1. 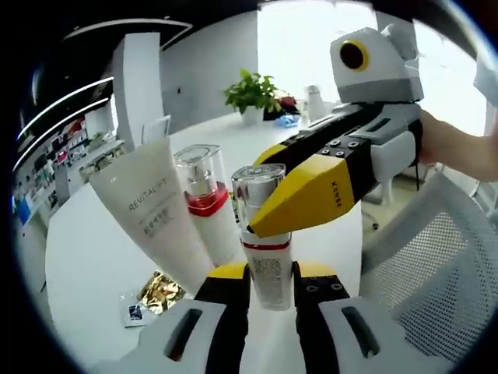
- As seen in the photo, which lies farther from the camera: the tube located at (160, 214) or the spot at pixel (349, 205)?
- the tube located at (160, 214)
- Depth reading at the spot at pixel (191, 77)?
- 84.6 inches
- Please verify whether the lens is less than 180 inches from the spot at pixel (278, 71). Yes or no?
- yes
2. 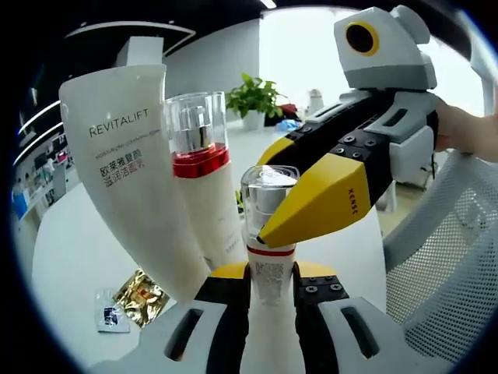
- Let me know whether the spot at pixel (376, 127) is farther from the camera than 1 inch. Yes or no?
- yes
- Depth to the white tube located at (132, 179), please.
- 2.1 inches
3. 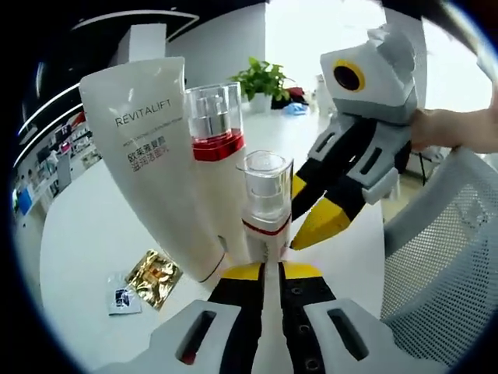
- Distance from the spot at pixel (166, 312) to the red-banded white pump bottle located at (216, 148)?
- 6.5 inches
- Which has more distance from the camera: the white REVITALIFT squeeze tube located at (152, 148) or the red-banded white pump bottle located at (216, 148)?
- the red-banded white pump bottle
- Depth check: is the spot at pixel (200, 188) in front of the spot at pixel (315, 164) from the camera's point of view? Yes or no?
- yes
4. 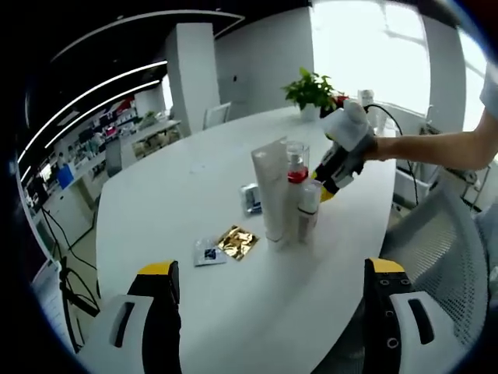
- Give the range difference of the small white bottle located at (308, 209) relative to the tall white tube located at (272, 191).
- 1.2 inches
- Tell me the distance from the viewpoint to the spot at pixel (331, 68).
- 67.7 inches
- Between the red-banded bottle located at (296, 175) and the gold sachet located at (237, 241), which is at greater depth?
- the gold sachet
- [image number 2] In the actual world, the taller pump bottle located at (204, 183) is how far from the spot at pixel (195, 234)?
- 1.4 inches
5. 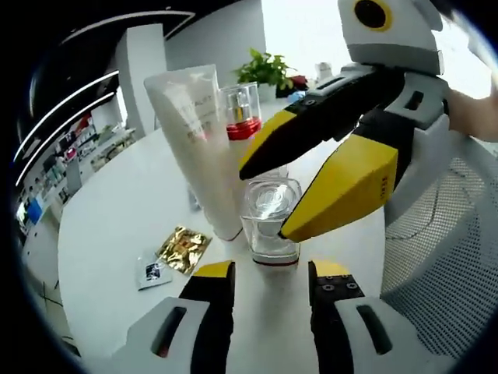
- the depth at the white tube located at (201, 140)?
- 3.9 inches
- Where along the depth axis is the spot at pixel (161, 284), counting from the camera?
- 5.9 inches
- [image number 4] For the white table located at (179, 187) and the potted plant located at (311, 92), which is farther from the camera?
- the potted plant
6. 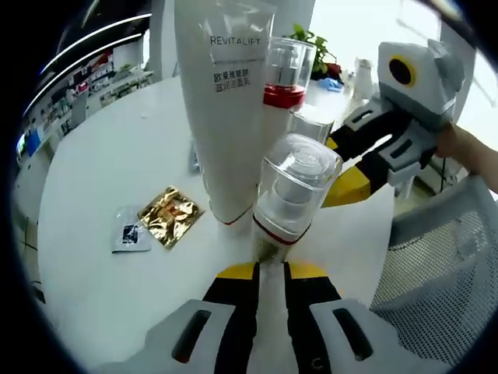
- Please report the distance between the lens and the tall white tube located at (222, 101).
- 2.5 inches
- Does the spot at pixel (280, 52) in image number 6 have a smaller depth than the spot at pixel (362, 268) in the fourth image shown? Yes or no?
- yes
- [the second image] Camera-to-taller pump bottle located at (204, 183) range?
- 3.6 inches
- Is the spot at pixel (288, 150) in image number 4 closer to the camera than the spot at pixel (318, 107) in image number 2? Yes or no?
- yes
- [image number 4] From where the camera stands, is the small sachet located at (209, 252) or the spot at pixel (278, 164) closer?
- the spot at pixel (278, 164)
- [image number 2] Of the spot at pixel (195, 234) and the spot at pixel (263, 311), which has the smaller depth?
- the spot at pixel (195, 234)
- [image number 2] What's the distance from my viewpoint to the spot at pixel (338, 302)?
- 2.2 inches
